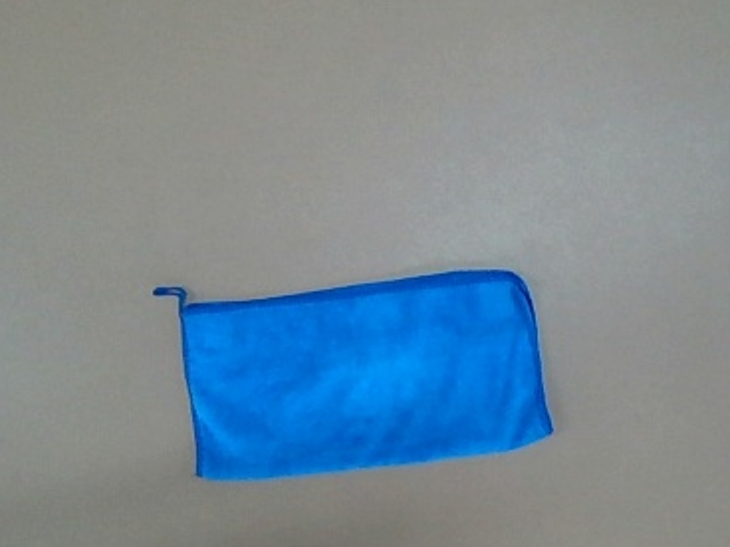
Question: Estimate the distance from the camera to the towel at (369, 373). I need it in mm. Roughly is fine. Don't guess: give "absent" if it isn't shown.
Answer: ~639 mm.

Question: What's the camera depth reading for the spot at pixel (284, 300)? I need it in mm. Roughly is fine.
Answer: ~650 mm.

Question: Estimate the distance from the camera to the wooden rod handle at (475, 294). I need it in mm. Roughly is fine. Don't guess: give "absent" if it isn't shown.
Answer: absent

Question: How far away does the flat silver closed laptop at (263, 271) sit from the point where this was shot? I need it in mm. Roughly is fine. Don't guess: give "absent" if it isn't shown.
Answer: absent

